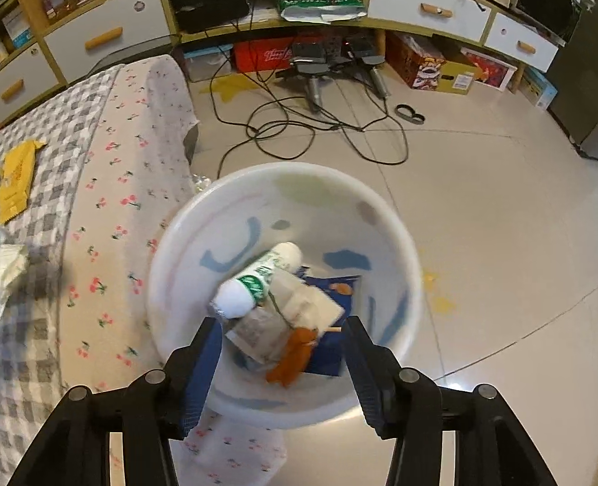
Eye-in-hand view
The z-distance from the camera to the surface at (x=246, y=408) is 5.5 in.
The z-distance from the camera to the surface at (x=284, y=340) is 9.6 in.
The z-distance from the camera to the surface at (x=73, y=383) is 5.0 in.
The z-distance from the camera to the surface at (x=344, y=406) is 5.4 in.
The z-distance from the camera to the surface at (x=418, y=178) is 23.4 in.
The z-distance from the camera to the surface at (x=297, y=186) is 8.6 in.
